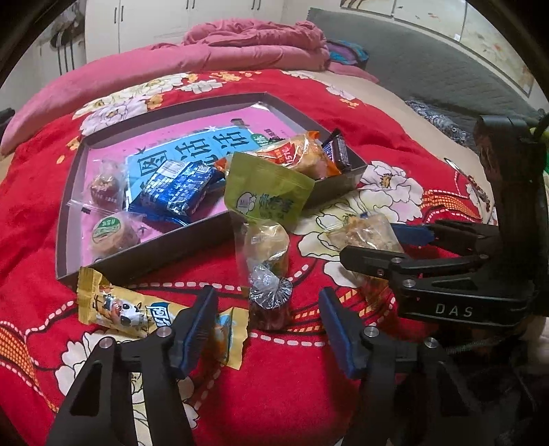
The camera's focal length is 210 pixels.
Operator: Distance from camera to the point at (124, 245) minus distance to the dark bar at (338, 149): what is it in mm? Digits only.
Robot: -75
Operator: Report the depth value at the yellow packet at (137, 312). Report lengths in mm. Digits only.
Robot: 97
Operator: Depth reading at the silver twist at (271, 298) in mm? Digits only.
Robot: 113
